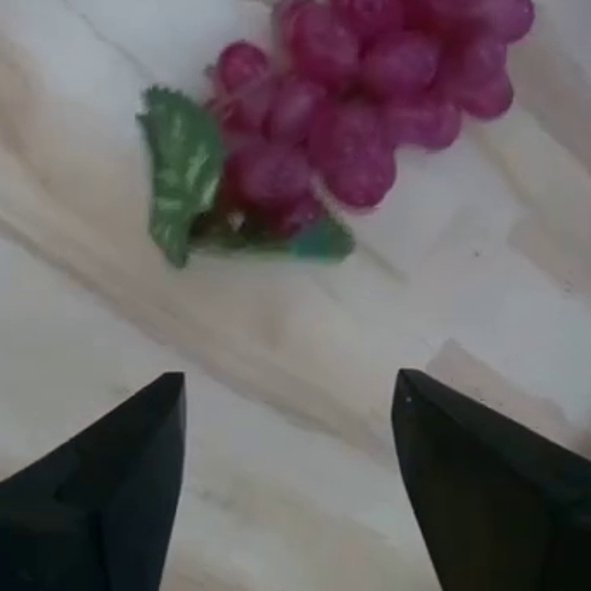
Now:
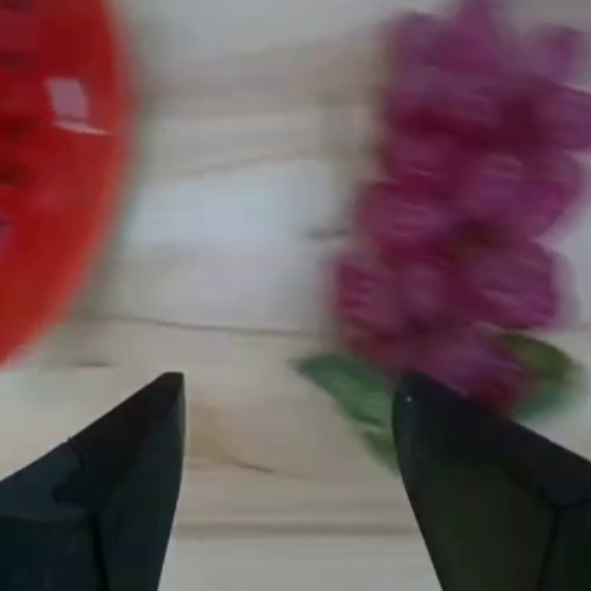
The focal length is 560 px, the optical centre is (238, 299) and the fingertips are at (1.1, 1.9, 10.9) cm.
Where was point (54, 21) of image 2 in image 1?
out of view
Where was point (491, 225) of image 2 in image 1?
[377, 95]
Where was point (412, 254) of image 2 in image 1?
[312, 66]
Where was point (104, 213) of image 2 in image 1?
out of view
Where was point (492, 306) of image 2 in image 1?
[335, 153]
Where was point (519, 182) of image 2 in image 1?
[420, 78]
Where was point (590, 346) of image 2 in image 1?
[360, 261]
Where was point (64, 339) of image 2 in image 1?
out of view
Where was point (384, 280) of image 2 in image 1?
[274, 69]
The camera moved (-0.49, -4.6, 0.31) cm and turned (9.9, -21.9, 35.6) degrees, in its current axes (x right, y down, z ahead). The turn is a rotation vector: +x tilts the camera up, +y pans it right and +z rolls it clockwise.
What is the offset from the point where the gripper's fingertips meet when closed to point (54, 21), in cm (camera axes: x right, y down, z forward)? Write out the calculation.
In image 1: out of view, so can't triangulate
Depth by eye: about 15.3 cm
Right of the camera = (x - centre x) * depth / focal length = (54 - 238) * 15.3 / 560 = -5.0 cm
Down from the camera = (y - centre y) * depth / focal length = (21 - 299) * 15.3 / 560 = -7.6 cm
Offset = (right, down, depth) - fingertips = (-5.0, -7.6, 15.3) - (1.1, 1.9, 10.9) = (-6.1, -9.5, 4.4) cm
Between the fingers? no
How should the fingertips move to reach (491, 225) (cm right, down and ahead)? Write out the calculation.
In image 1: (377, 95)
Lens distortion: small
With the camera's turn undone = (377, 95) rotated by (-9.9, 21.9, -35.6) degrees = (470, 63)
Parallax in y = 63 - 225 = -162 px
Pixels from centre = 63 - 299 = -236 px
Depth = (focal length * move down - pixels from centre * move ahead) / parallax = (560 * (-4.6) - (-236) * 0.31) / (-162) = (-2576 - (-73.16)) / (-162) = -2502.84 / (-162) = 15.4 cm
Right of the camera = (x - centre x) * depth / focal length = (491 - 238) * 15.4 / 560 = 7.0 cm
Down from the camera = (y - centre y) * depth / focal length = (225 - 299) * 15.4 / 560 = -2.0 cm
Offset = (right, down, depth) - fingertips = (7.0, -2.0, 15.4) - (1.1, 1.9, 10.9) = (5.9, -3.9, 4.5) cm
Between the fingers? no
